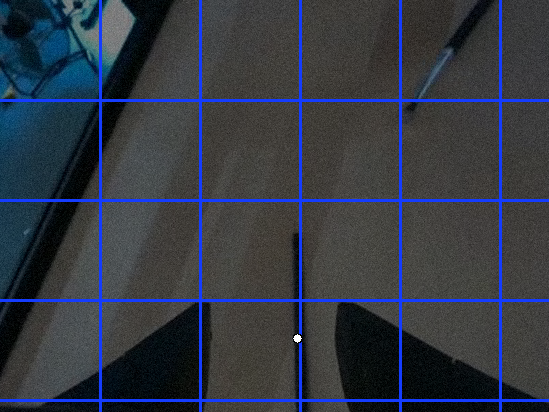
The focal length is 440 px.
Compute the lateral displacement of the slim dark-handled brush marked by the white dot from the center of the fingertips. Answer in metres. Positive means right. 0.026
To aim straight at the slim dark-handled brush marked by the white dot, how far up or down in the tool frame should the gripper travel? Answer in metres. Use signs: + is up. -0.078
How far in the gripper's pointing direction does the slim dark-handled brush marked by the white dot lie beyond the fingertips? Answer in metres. 0.121
